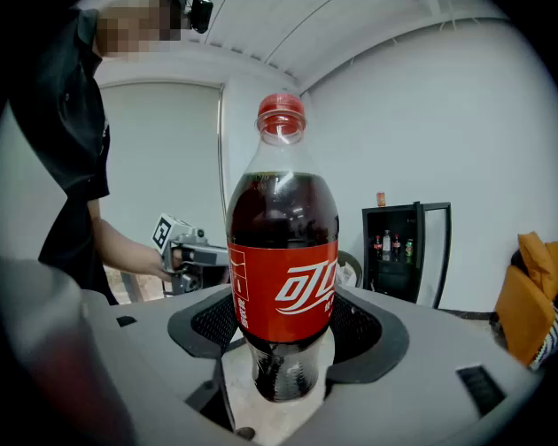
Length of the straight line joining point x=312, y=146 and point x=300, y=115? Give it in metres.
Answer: It's about 1.654 m.
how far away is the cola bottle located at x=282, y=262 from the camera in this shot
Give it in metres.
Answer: 0.066 m, roughly.
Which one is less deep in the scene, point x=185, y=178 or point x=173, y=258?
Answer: point x=173, y=258
